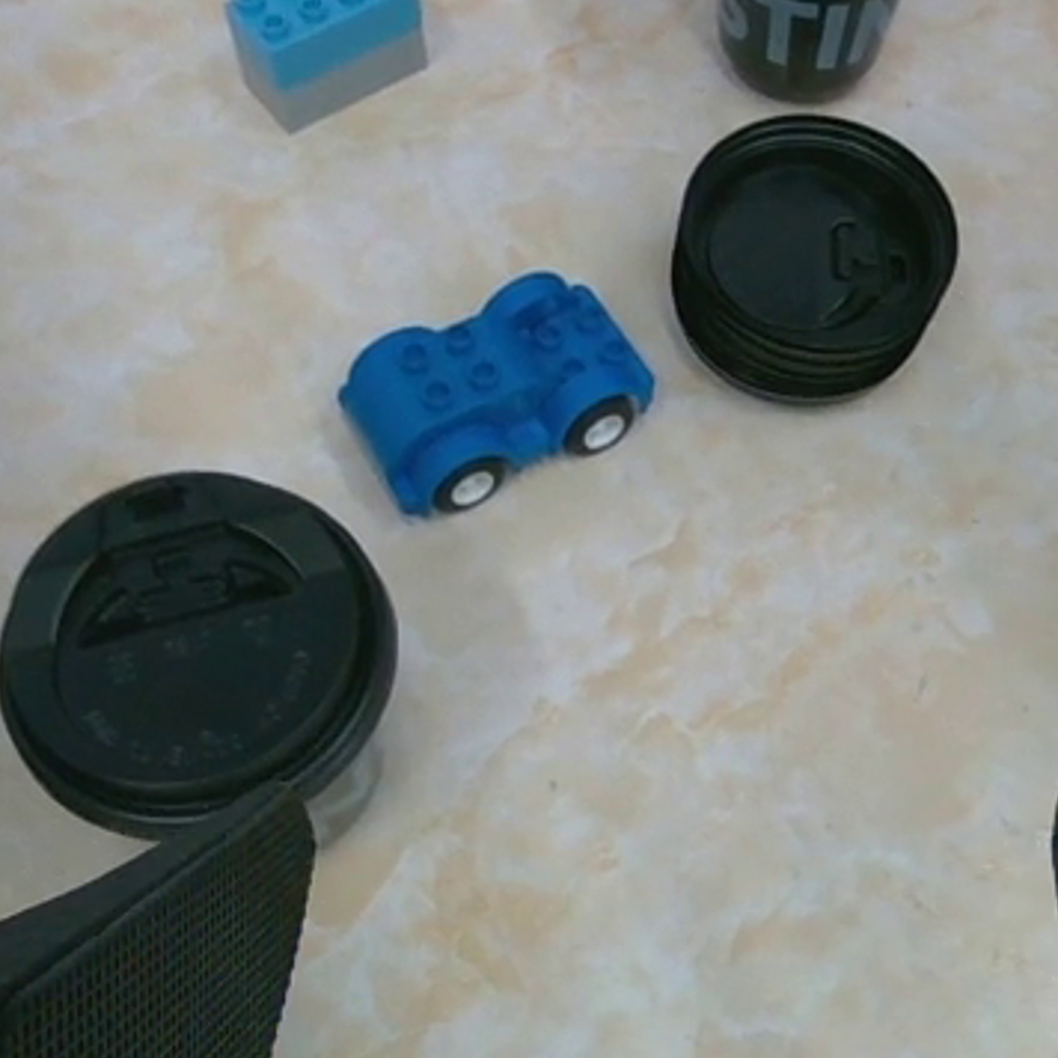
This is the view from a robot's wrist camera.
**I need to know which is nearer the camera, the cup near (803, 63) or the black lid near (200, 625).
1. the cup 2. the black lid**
2

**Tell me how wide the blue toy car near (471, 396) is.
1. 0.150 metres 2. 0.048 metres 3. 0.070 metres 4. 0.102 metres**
2

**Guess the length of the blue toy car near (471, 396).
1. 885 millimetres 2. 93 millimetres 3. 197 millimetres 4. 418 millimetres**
2

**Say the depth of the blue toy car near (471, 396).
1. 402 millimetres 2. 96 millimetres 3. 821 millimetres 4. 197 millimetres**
1

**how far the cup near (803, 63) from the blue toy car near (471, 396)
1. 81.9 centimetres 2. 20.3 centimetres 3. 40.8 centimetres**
2

